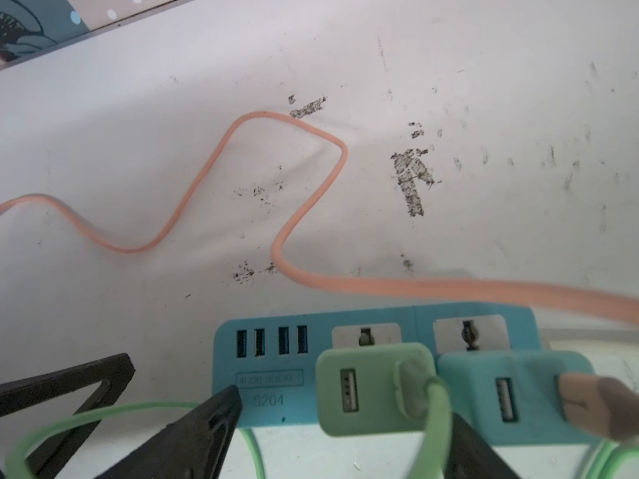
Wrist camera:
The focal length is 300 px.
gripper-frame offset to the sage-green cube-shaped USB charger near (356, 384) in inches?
right by 0.4 inches, up by 0.3 inches, forward by 0.4 inches
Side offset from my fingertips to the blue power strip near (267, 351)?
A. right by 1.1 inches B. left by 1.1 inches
B
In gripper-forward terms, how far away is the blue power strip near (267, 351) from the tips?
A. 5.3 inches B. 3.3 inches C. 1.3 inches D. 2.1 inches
D
